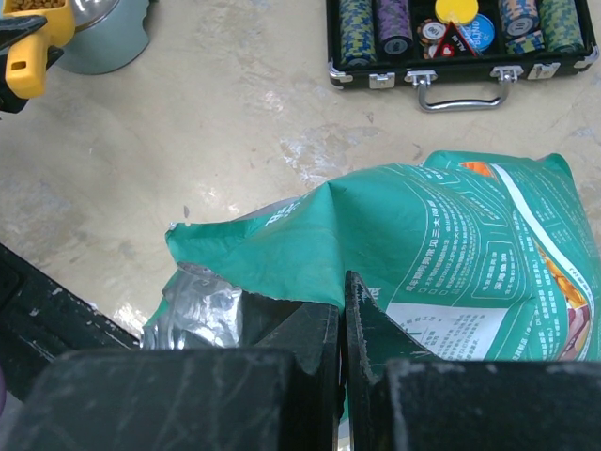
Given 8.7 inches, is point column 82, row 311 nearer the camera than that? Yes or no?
No

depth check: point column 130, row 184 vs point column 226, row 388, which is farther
point column 130, row 184

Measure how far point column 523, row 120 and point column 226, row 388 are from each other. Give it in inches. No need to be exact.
20

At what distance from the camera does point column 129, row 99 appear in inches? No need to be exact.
21

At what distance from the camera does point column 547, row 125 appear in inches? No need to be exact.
17

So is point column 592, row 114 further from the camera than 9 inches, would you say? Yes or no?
Yes

